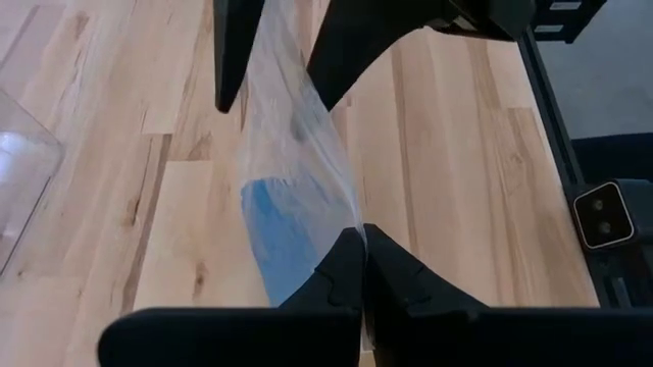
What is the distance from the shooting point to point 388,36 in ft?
0.420

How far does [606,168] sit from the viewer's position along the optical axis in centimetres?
31.7

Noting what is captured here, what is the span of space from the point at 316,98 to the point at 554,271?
246mm

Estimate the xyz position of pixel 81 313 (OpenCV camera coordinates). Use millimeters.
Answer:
(-196, 100, 259)

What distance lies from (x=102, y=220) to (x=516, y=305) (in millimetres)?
353

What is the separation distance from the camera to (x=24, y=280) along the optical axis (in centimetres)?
27.1

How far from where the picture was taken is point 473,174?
299 millimetres

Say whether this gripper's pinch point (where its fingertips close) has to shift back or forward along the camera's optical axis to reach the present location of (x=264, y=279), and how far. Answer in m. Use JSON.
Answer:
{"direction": "forward", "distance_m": 0.154}

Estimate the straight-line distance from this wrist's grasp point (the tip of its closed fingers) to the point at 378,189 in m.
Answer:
0.190

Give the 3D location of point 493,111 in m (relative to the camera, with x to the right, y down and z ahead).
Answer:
(0.164, -0.075, 0.328)

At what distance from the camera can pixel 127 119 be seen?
336mm

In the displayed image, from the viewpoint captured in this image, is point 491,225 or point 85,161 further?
point 85,161

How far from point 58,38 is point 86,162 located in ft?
0.626

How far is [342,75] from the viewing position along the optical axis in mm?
133

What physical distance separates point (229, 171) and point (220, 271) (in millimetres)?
92

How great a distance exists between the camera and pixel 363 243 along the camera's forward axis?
0.090 m

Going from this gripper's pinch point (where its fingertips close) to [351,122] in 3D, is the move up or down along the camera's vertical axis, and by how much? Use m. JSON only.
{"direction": "up", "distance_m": 0.082}

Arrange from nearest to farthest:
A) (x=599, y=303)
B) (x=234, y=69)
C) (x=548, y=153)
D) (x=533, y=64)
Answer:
(x=234, y=69) → (x=599, y=303) → (x=548, y=153) → (x=533, y=64)

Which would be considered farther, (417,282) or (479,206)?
(479,206)

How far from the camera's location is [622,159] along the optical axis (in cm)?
33.1

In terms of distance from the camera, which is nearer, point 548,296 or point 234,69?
point 234,69

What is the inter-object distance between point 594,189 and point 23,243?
473 millimetres

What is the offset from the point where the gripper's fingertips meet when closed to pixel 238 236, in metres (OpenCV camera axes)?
(-0.087, 0.023, 0.172)

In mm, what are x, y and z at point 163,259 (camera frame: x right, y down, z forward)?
(-138, 61, 275)

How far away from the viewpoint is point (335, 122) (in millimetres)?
328

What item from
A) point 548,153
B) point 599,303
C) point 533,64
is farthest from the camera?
point 533,64

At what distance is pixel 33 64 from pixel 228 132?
256 millimetres
